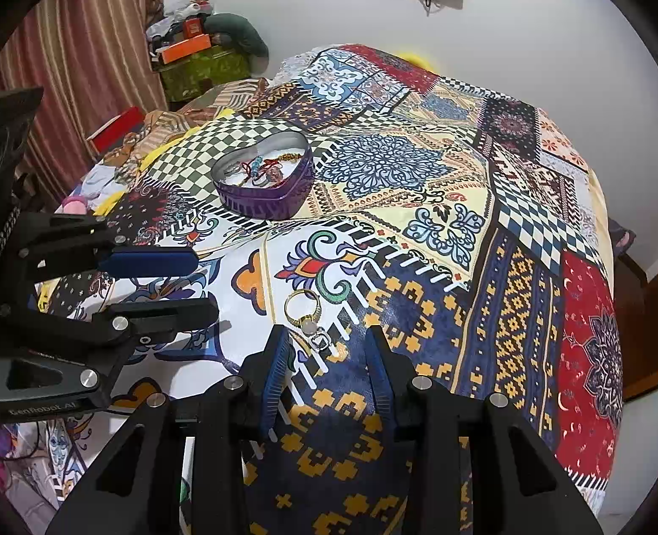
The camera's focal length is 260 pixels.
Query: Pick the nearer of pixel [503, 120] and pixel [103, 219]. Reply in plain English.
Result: Pixel [103, 219] is the nearer one.
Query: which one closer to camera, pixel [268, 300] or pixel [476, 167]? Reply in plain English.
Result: Pixel [268, 300] is nearer.
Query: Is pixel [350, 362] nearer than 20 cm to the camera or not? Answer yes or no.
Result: Yes
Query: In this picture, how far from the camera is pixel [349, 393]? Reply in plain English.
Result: Roughly 10.4 cm from the viewpoint.
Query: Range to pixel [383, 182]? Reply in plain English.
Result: I'd estimate 22.7 cm.
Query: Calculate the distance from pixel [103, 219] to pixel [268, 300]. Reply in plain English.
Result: Best guess: 11.4 cm.
